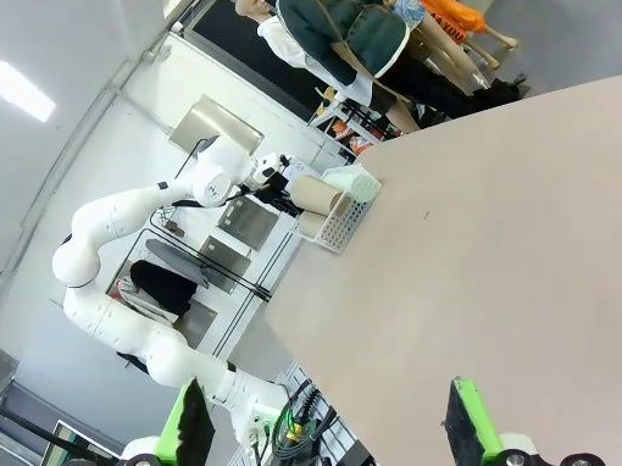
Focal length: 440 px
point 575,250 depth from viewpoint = 0.4 metres
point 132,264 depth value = 3.9 metres
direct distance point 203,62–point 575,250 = 4.3 metres
